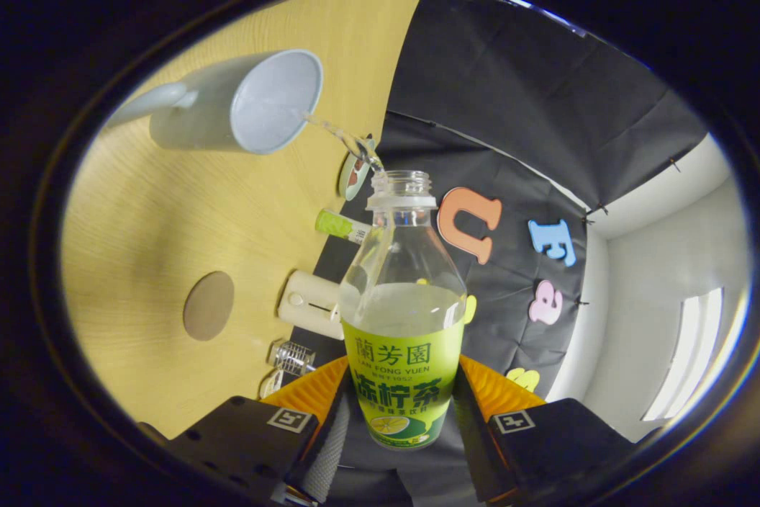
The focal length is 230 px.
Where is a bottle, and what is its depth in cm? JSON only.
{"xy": [402, 294], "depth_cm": 9.3}
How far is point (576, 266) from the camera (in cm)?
106.4
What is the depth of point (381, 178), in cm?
10.0
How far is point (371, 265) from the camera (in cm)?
9.9
